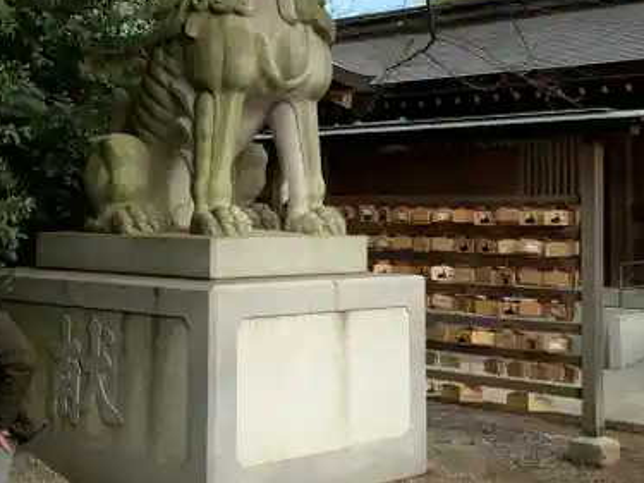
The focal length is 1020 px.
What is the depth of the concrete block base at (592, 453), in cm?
650.8
